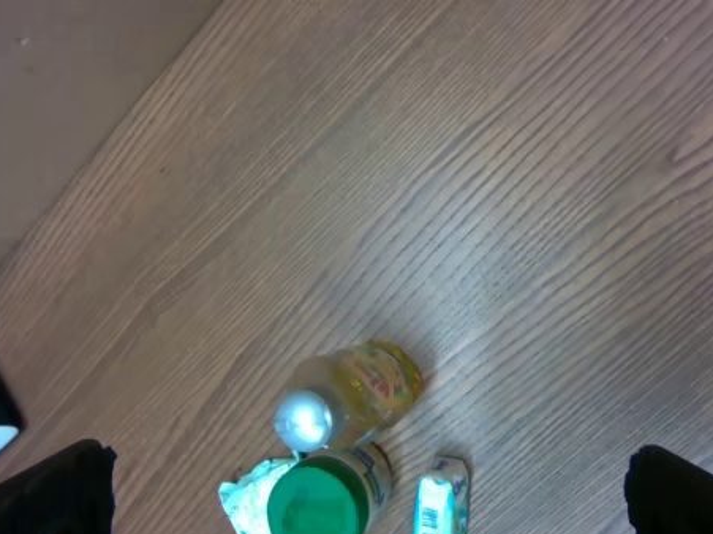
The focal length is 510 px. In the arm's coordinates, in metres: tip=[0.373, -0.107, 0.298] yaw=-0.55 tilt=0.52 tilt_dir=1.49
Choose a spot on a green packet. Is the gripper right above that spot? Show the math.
Green packet: at (441, 495)
Going straight down, the gripper lands at: (486, 342)
Error right in the picture ~ -0.026 m
Error up in the picture ~ -0.099 m
Picture right, in the arm's axes = (cos(yaw), sin(yaw)) = (cos(-0.55), sin(-0.55)) = (0.853, -0.523)
Picture up, in the arm's axes = (-sin(yaw), cos(yaw)) = (0.523, 0.853)
Move = error right * picture right + error up * picture up = -0.026 * (0.853, -0.523) + (-0.099) * (0.523, 0.853) = (-0.074, -0.071) m
Target = tip + move = (0.373, -0.107) + (-0.074, -0.071) = (0.299, -0.178) m
Length of the move = sqrt((-0.074)**2 + (-0.071)**2) = 0.103 m
Lined up (within 0.02 m)? 0.103 >= 0.02, so no
